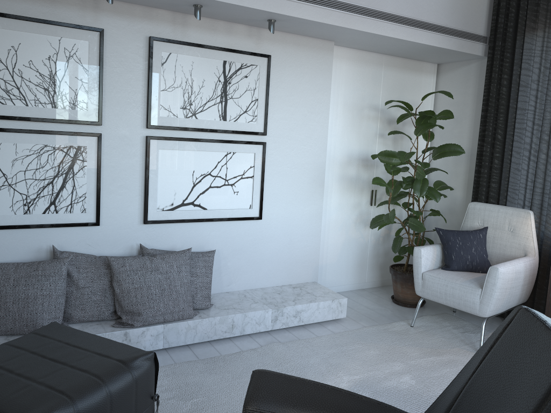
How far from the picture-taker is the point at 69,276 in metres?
2.52

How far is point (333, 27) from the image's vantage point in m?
2.95

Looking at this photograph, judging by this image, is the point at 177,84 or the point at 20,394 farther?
the point at 177,84

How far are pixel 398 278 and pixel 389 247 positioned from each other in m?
0.50

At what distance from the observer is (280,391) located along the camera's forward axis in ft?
4.76

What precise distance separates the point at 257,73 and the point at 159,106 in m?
0.68

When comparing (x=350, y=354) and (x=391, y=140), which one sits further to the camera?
(x=391, y=140)

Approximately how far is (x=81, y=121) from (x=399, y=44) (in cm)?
215

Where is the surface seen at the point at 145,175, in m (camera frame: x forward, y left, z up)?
(2.80, 0.76, 0.07)

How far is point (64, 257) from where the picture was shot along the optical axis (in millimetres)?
2476

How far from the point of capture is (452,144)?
3270 mm

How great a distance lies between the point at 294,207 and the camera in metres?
3.36

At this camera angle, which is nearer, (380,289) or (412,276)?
(412,276)

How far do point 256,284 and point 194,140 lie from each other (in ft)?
3.57

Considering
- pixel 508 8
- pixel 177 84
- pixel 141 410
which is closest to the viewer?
pixel 141 410

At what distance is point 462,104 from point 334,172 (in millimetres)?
1199

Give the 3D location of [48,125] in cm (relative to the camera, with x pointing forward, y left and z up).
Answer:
(253, 121, 33)

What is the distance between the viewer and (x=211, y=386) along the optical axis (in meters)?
2.25

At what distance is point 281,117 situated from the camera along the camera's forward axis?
3.22m

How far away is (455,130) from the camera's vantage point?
152 inches

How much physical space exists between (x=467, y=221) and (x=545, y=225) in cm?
49

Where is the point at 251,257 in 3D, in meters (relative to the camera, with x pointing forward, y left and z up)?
(3.23, 0.16, -0.48)

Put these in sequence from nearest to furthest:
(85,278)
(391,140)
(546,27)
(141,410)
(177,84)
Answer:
(141,410) < (85,278) < (177,84) < (546,27) < (391,140)
